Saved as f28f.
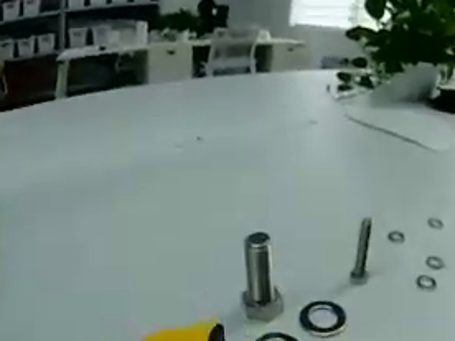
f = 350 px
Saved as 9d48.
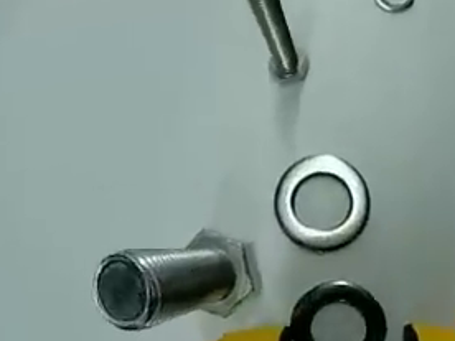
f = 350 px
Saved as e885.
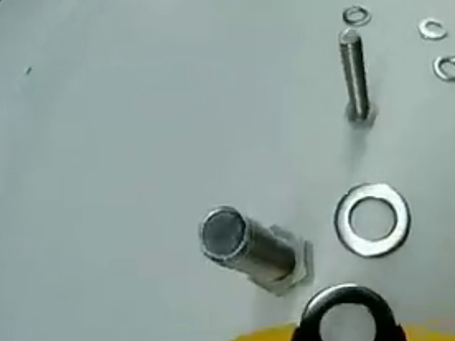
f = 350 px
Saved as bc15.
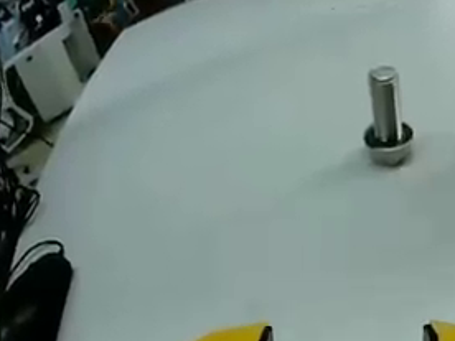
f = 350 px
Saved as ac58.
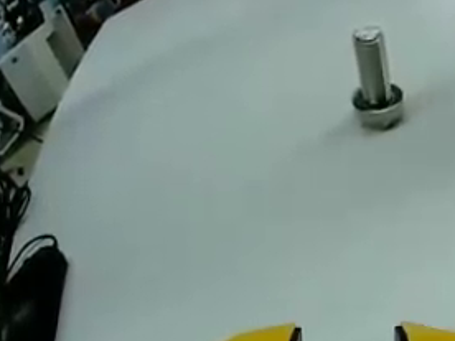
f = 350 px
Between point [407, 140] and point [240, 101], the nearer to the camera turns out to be point [407, 140].
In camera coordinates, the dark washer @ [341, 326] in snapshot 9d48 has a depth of 5 in.
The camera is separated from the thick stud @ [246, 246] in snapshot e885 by 4 in.
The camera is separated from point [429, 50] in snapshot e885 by 7 in.
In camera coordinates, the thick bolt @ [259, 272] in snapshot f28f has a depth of 9 in.
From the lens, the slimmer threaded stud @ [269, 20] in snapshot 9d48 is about 4 in away.
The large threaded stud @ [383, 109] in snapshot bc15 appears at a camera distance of 8 in.
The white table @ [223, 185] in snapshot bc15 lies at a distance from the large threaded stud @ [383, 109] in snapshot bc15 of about 5 in.
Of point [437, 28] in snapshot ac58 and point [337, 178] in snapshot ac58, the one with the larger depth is point [437, 28] in snapshot ac58.
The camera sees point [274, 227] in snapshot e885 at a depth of 7 in.
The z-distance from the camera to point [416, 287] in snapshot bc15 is 6 in.
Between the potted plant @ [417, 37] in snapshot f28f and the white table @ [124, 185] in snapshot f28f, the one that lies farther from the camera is the potted plant.
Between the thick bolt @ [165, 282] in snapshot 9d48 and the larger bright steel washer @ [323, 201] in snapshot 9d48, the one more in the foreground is the thick bolt.
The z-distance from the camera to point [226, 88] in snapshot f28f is 41 in.
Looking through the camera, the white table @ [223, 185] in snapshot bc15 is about 11 in away.
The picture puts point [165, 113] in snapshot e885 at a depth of 10 in.
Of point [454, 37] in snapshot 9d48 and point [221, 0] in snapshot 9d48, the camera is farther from point [221, 0] in snapshot 9d48.
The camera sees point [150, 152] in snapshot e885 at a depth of 9 in.
